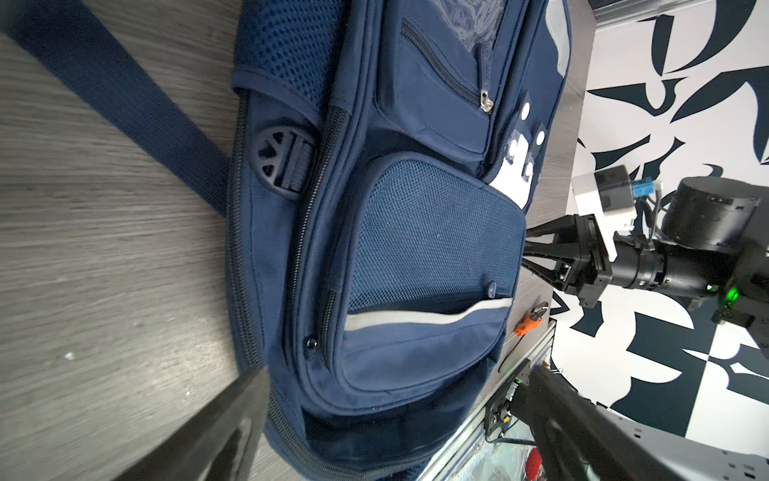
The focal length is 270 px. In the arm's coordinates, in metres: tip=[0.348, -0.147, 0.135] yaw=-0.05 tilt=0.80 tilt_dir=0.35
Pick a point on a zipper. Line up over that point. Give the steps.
Zipper: pixel (479, 99)
Going straight down, the gripper lands at: (291, 309)
Offset right in the image ~ 0.139 m
Offset up in the image ~ 0.121 m
Image right, in the arm's axes = (cos(yaw), sin(yaw)) = (cos(-0.05), sin(-0.05)) = (0.999, -0.050)
Image up, in the arm's axes = (-sin(yaw), cos(yaw)) = (0.050, 0.999)
Move = offset right * image right + offset up * image up = 0.139 * (0.999, -0.050) + 0.121 * (0.050, 0.999) = (0.145, 0.114) m
Goal = tip + move = (0.348, -0.147) + (0.145, 0.114) = (0.493, -0.033) m
Length of the move = sqrt(0.145**2 + 0.114**2) = 0.184 m
Lined up already (within 0.02 m)? 0.184 >= 0.02, so no
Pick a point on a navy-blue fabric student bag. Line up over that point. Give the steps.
Navy-blue fabric student bag: pixel (396, 95)
Going straight down, the gripper lands at: (291, 309)
Offset right in the image ~ 0.054 m
Offset up in the image ~ 0.108 m
Image right, in the arm's axes = (cos(yaw), sin(yaw)) = (cos(-0.05), sin(-0.05)) = (0.999, -0.050)
Image up, in the arm's axes = (-sin(yaw), cos(yaw)) = (0.050, 0.999)
Move = offset right * image right + offset up * image up = 0.054 * (0.999, -0.050) + 0.108 * (0.050, 0.999) = (0.059, 0.105) m
Goal = tip + move = (0.348, -0.147) + (0.059, 0.105) = (0.407, -0.042) m
Length of the move = sqrt(0.059**2 + 0.105**2) = 0.120 m
Lined up already (within 0.02 m)? 0.120 >= 0.02, so no
